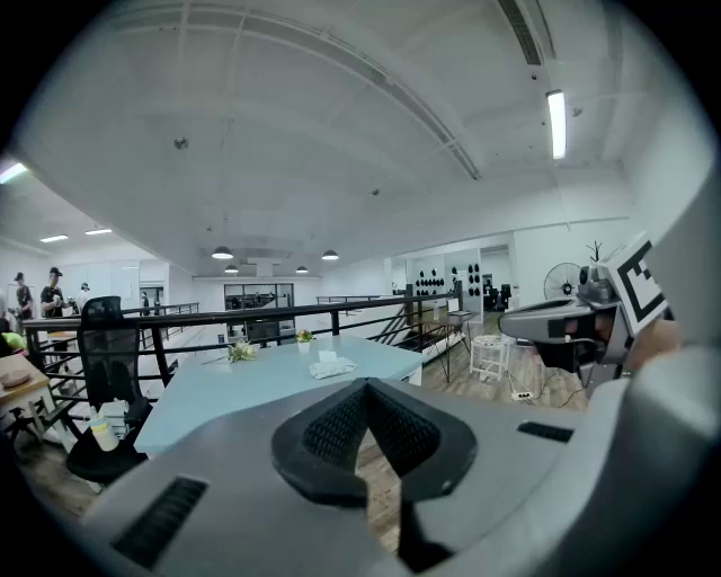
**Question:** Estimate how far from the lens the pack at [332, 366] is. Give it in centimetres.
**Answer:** The depth is 71.2 cm.

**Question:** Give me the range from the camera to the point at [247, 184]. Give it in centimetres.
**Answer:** The camera is 266.3 cm from the point at [247, 184].

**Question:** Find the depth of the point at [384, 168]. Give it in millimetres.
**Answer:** Roughly 2858 mm from the viewpoint.

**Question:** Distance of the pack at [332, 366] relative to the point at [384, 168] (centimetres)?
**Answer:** About 350.6 cm apart.

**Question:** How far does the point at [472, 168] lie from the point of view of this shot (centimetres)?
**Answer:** 244.5 cm from the camera.

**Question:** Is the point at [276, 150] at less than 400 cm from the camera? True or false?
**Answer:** True

